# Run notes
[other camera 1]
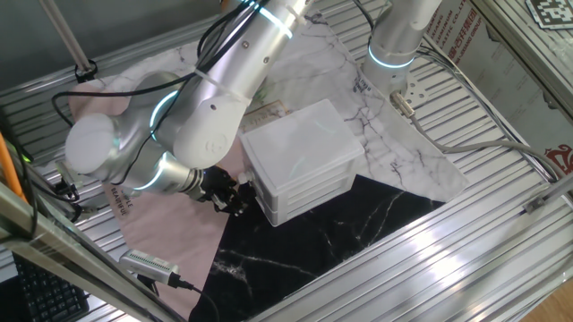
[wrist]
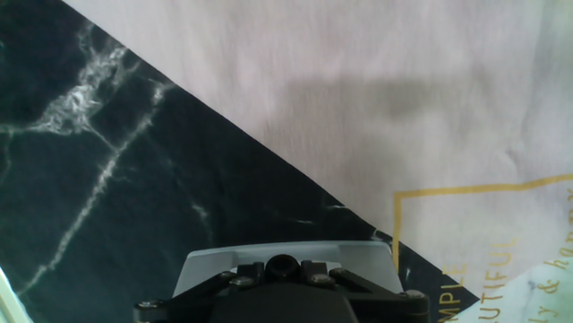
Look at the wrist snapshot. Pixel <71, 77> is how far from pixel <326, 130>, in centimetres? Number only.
17.2
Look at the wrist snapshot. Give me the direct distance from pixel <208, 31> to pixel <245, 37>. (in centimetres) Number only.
2.3
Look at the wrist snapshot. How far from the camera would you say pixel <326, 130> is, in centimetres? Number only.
28.3
